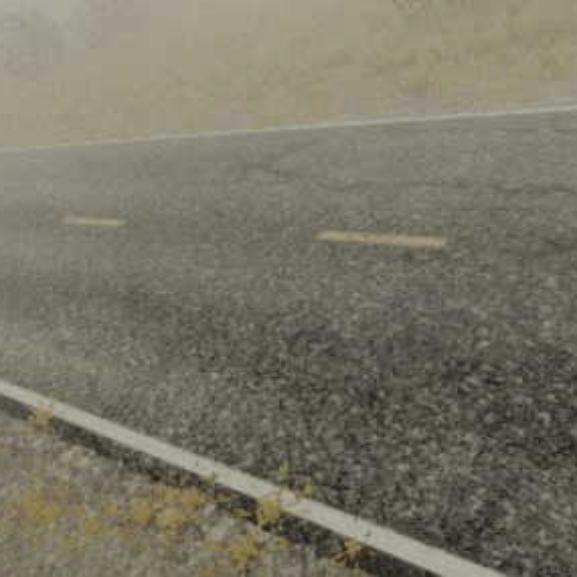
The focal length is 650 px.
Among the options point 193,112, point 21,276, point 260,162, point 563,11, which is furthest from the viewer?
point 193,112

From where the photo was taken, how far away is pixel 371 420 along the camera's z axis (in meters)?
5.81

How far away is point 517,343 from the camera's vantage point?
5987 millimetres

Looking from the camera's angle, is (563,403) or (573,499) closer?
(573,499)

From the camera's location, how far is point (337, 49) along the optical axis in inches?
619

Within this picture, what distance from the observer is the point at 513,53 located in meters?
12.5

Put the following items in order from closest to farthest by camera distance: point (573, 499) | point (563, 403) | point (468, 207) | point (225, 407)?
1. point (573, 499)
2. point (563, 403)
3. point (225, 407)
4. point (468, 207)

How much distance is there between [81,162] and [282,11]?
1014 centimetres

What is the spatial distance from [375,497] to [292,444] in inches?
39.2

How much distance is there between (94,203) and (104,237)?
1822 mm

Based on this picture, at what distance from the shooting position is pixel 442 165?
924 cm

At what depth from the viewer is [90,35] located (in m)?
26.6

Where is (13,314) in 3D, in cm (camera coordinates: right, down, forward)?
(-427, 41, 971)

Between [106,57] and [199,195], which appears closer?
[199,195]

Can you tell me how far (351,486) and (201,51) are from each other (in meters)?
18.1

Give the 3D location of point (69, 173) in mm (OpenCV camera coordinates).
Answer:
(-5039, -2631, 14576)

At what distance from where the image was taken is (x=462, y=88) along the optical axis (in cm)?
1193

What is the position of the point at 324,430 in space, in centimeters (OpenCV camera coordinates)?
(31, 129, 590)

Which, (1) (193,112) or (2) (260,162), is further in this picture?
(1) (193,112)

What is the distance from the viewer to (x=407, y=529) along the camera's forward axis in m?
4.89

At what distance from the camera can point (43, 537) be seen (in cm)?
612

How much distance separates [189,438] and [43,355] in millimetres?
3190

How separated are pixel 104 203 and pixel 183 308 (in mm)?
4865
